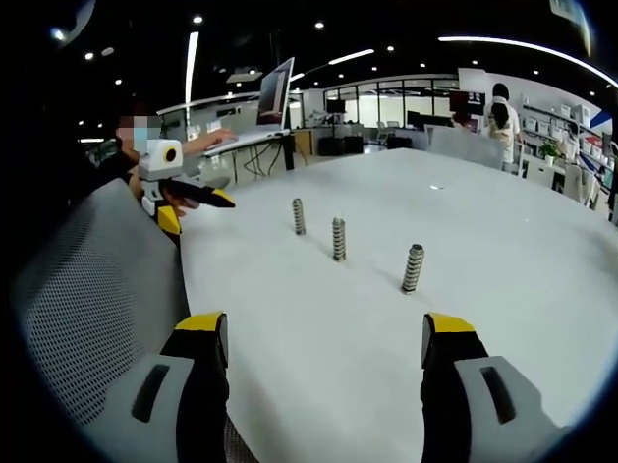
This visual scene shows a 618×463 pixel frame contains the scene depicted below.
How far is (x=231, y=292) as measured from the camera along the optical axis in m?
0.230

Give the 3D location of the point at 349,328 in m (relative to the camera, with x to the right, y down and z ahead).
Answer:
(0.036, 0.089, 0.174)

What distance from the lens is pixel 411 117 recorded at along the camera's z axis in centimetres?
377.9

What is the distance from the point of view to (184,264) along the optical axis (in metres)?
0.287

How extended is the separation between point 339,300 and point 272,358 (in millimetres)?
91

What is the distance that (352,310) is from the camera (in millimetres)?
193

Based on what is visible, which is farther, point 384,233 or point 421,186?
point 421,186

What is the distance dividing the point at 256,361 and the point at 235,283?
0.375 ft

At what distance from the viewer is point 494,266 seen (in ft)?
0.652

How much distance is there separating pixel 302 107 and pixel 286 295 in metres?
6.172

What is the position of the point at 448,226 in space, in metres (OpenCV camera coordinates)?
(0.242, -0.008, 0.304)

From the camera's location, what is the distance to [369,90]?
4612 millimetres

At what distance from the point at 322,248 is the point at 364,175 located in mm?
402

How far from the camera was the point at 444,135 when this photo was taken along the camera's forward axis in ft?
3.003

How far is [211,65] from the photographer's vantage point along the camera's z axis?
320.3 centimetres

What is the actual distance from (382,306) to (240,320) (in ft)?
0.477

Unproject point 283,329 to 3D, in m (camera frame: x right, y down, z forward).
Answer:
(-0.025, 0.093, 0.181)

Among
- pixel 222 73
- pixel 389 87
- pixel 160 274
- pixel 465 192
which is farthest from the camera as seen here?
pixel 389 87

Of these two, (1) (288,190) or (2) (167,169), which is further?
(1) (288,190)

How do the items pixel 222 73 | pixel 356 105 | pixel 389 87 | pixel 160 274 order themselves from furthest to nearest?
pixel 356 105
pixel 389 87
pixel 222 73
pixel 160 274

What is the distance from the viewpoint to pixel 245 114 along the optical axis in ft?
16.278

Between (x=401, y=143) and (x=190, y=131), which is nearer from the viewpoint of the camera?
(x=401, y=143)

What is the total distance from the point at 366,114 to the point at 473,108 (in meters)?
3.279
